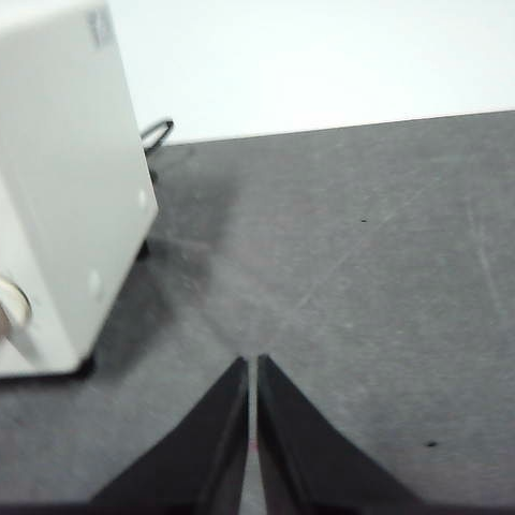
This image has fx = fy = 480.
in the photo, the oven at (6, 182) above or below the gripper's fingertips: above
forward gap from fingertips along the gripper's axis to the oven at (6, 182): 4 in
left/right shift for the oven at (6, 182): 4 in left
